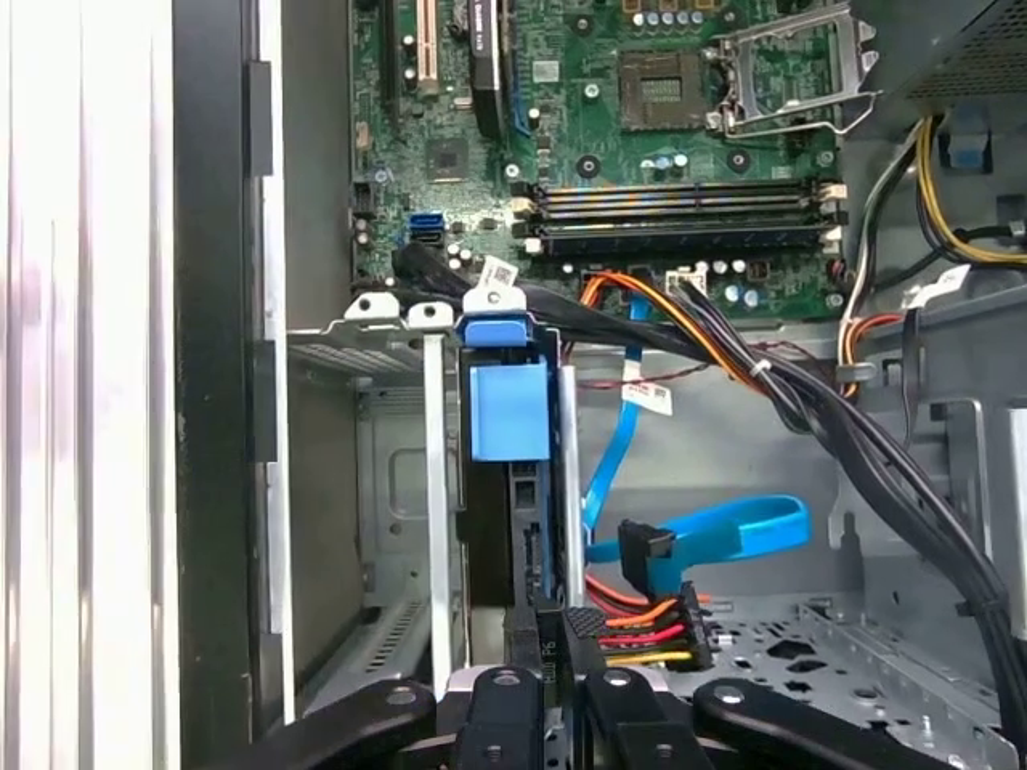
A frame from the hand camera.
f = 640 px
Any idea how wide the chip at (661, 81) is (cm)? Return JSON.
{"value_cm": 4.2}

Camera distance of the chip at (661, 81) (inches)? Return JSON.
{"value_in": 12.6}

